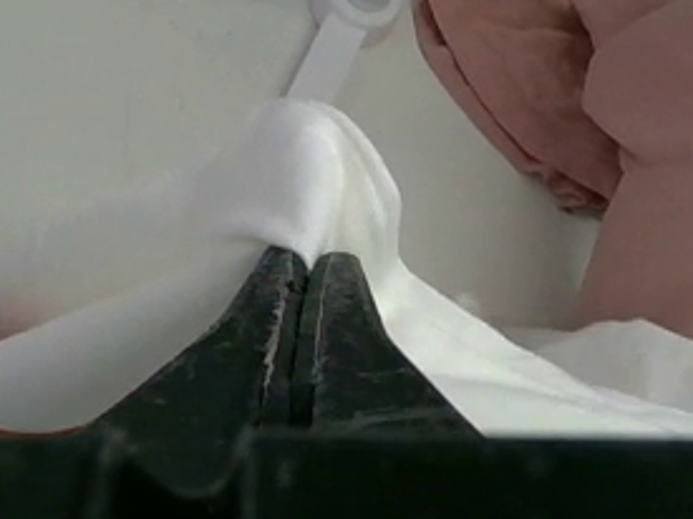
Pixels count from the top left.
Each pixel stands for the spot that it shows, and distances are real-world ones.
distance point (235,217) to point (475,149): 511 mm
camera range to point (66,13): 601 mm
viewer distance to point (91,31): 601 mm
depth of point (570,172): 655 mm
